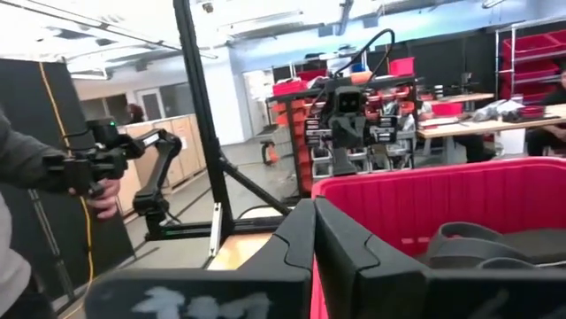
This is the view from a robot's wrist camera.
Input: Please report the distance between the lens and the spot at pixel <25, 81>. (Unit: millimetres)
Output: about 1957 millimetres
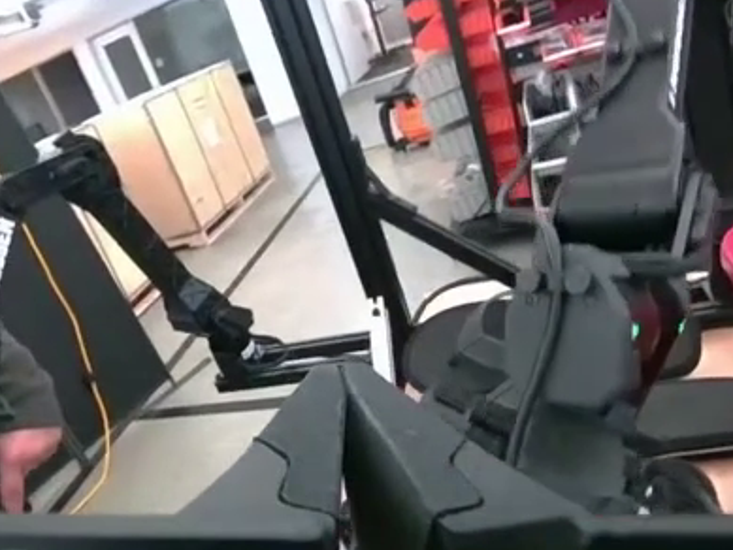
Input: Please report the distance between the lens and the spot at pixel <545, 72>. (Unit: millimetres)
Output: about 2225 millimetres
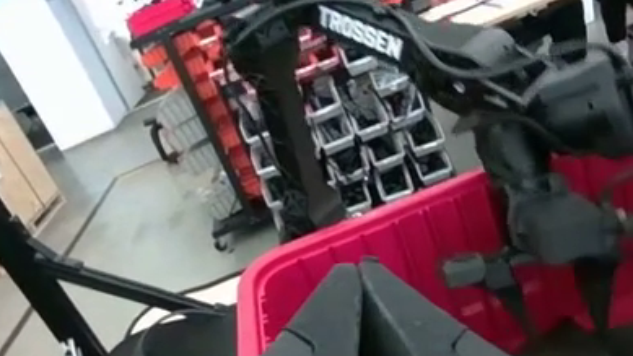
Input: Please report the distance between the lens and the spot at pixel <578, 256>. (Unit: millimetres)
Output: about 403 millimetres
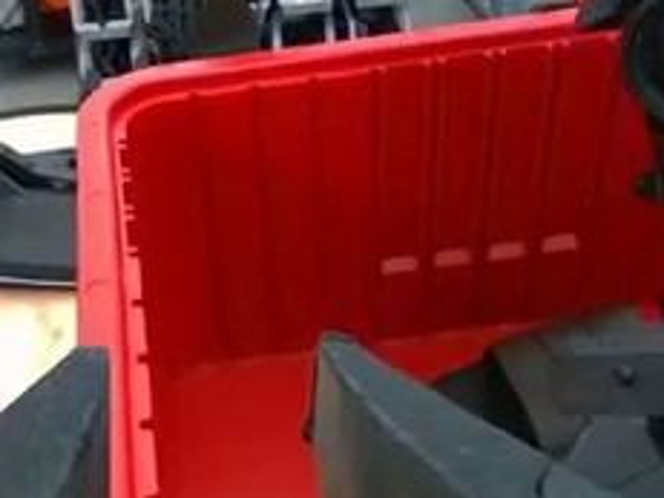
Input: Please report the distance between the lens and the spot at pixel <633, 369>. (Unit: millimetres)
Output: about 294 millimetres
